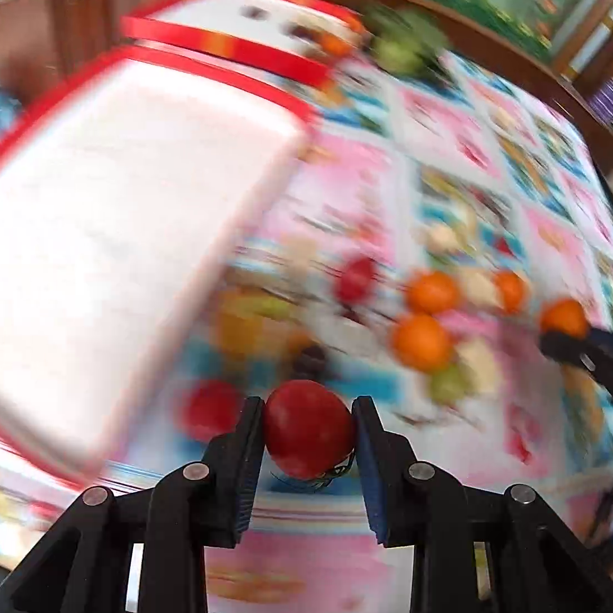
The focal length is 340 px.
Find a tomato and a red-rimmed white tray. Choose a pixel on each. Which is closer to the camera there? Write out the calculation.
Tomato: at (307, 425), depth ≈ 10.3 cm
Red-rimmed white tray: at (50, 290), depth ≈ 16.4 cm
Depths: 10.3 < 16.4
Closer to the camera: tomato
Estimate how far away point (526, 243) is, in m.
0.298
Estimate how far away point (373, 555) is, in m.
0.162
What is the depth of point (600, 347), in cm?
14.6
